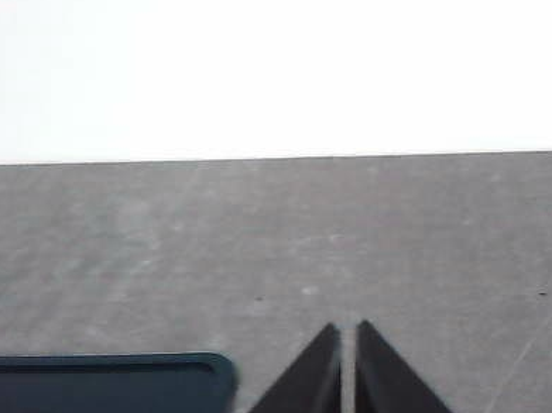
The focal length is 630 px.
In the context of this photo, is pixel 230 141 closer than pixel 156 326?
No

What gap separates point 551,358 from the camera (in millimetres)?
417

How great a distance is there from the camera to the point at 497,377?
40.8 cm

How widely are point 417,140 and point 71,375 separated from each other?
0.446 metres

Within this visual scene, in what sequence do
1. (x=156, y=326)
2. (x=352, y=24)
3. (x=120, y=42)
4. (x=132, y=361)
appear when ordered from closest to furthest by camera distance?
(x=132, y=361) → (x=156, y=326) → (x=352, y=24) → (x=120, y=42)

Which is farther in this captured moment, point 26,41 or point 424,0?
point 26,41

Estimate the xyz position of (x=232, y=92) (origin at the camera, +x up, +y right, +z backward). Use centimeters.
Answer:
(12.9, -4.9, -72.4)

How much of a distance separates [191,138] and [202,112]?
37mm

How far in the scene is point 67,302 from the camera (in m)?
0.532

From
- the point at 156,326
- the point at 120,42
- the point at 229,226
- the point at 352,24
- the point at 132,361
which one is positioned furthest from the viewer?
the point at 120,42

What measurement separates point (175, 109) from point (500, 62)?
0.367 metres

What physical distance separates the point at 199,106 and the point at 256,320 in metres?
0.329

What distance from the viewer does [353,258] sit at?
1.799 feet

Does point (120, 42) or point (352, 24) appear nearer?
point (352, 24)

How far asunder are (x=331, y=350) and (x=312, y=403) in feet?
0.064

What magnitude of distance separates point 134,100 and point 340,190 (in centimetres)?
26.1

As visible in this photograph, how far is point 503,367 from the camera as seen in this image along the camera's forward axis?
415 mm

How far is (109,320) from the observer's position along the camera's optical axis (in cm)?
50.4

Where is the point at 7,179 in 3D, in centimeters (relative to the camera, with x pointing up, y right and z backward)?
(3.1, -30.2, -76.2)

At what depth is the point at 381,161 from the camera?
0.725m

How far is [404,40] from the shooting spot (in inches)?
26.40

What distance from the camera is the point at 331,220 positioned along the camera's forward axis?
0.613 metres

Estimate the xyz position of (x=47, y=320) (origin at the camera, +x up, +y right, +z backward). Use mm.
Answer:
(-87, -173, -512)
